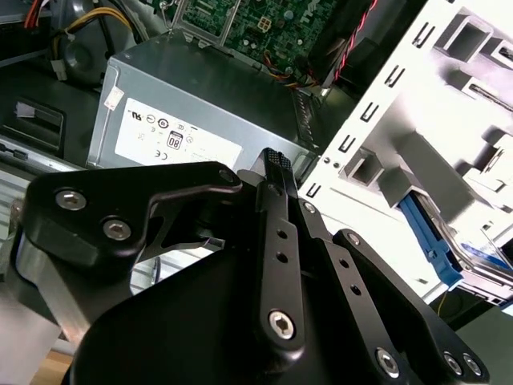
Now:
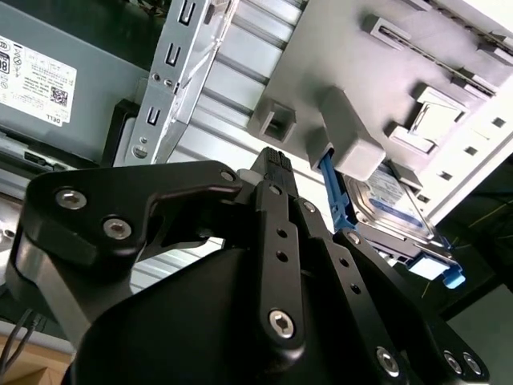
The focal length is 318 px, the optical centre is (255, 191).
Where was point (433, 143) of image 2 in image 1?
[502, 183]
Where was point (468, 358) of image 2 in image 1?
on the gripper
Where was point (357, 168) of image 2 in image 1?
[467, 223]
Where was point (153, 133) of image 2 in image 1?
hidden
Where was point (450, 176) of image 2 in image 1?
[510, 209]
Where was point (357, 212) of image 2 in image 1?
[459, 259]
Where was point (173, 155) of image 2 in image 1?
hidden
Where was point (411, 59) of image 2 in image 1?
[490, 109]
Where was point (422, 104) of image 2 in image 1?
[496, 149]
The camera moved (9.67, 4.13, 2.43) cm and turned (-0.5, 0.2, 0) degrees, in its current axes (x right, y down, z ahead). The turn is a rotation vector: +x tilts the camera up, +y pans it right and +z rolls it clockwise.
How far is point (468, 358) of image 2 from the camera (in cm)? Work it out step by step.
Match in image 1: it moves with the camera, so can't triangulate
Depth ~ 8.3 cm
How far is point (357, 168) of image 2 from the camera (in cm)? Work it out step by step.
Match in image 1: (467, 223)
Lens distortion: small
Corrected for the turn = (467, 223) rotated by (0.5, -0.2, 0) degrees = (465, 220)
Disparity in x = 465 - 357 = 108 px
Pixels from centre = 465 - 255 = 210 px
Depth = (focal length * move right - pixels from centre * move ahead) / disparity = (318 * 9.67 - 210 * 2.43) / 108 = (3075.06 - 510.3) / 108 = 2564.76 / 108 = 23.7 cm
